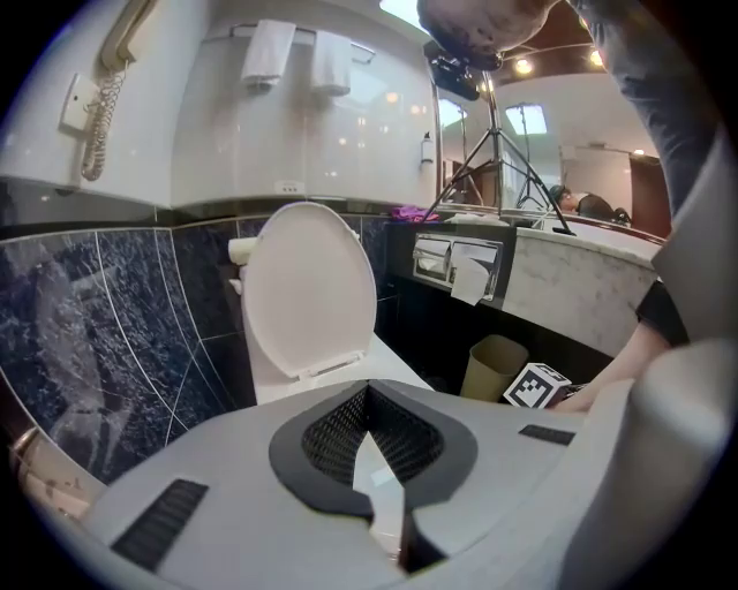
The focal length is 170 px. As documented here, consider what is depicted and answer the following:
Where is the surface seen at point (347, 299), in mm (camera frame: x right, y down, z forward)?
(-54, 19, 496)

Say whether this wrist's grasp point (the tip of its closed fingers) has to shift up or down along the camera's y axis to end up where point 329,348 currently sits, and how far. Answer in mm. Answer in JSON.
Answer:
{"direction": "down", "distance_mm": 105}

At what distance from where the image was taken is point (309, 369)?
0.435 metres

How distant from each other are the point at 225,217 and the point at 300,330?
1.452 ft

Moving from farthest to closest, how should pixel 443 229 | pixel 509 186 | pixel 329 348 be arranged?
pixel 509 186
pixel 443 229
pixel 329 348

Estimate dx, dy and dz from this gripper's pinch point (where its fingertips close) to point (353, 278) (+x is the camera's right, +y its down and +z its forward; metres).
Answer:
(-0.045, -0.095, 0.390)

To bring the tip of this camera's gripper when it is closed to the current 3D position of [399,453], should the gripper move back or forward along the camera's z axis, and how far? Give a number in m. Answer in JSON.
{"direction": "back", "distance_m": 0.041}

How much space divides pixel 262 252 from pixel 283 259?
5.2 cm

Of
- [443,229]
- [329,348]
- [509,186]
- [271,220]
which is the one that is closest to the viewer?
[271,220]

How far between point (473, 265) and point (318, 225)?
454 millimetres

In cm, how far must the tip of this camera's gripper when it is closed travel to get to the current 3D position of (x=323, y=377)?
37.3

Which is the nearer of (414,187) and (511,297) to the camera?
(511,297)

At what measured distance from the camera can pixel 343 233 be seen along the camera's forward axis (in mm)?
469

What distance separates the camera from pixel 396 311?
965 millimetres

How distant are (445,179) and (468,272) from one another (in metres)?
0.720

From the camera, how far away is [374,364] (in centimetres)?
47.4

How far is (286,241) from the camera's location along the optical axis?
15.86 inches

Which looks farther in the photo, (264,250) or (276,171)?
(276,171)

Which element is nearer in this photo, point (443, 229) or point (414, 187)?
point (443, 229)

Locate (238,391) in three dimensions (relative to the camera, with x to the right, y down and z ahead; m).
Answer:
(-0.581, 0.449, 0.623)

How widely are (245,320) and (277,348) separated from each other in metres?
0.167

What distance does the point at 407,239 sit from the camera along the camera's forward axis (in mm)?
673

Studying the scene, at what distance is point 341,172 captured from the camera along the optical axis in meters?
0.591

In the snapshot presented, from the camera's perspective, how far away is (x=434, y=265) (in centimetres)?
56.6

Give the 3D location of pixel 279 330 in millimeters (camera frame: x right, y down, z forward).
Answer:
(-217, 94, 404)

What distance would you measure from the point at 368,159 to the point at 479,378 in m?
1.015

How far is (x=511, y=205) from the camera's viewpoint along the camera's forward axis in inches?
29.81
